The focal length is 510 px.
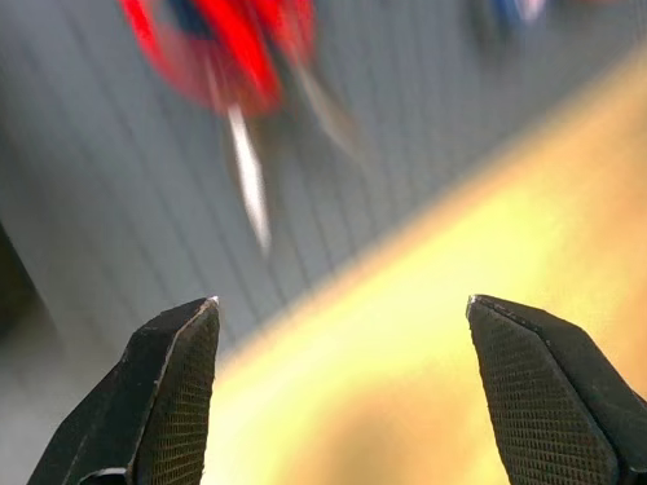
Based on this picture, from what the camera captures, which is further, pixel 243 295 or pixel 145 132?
pixel 243 295

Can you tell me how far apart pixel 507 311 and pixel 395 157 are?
33.8cm

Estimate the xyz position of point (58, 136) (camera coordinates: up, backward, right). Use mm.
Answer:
(54, -253, -134)

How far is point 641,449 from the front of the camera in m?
0.061

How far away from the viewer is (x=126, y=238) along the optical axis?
0.299m

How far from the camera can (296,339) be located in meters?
0.365

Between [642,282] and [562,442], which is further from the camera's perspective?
[642,282]

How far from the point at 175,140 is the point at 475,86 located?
273 mm

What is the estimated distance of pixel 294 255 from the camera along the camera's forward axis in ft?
1.288

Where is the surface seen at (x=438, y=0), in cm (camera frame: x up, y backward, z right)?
(17.3, -37.7, 8.1)

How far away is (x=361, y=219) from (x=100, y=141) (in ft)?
0.718

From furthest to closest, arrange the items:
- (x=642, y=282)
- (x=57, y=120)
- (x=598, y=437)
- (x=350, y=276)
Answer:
1. (x=350, y=276)
2. (x=642, y=282)
3. (x=57, y=120)
4. (x=598, y=437)

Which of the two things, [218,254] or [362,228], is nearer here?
[218,254]

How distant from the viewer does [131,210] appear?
11.58 inches

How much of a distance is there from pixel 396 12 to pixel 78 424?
0.355 meters

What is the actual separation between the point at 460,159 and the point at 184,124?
27.2 centimetres

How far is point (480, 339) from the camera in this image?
4.09 inches

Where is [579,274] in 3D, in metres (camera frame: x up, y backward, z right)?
(-0.023, -0.357, 0.175)

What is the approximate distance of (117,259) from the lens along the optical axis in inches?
11.84

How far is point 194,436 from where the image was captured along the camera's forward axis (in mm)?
81

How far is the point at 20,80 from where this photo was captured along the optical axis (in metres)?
0.234

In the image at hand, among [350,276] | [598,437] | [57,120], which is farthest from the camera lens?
[350,276]

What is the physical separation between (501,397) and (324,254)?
32.2 cm
